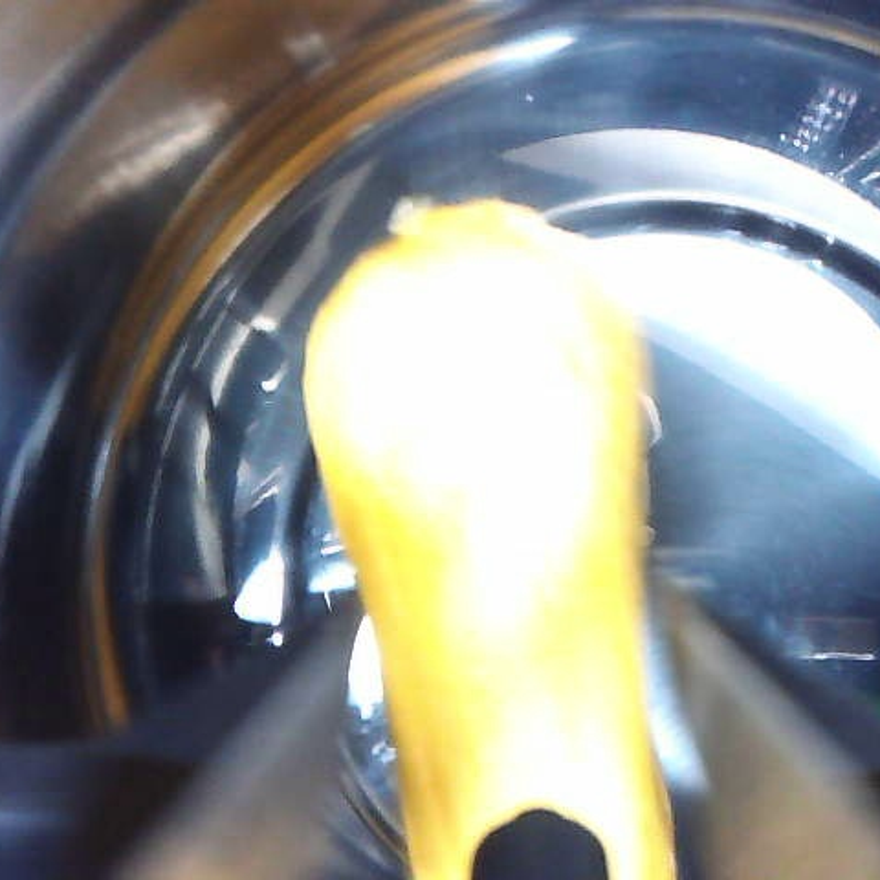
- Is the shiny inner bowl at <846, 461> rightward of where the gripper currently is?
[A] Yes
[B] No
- A
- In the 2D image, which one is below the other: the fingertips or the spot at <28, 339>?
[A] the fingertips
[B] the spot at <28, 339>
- A
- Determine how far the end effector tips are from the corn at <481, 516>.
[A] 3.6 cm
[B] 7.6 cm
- A
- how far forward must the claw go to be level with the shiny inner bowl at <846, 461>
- 3.0 cm.
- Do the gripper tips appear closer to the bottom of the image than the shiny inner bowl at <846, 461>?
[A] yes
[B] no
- A
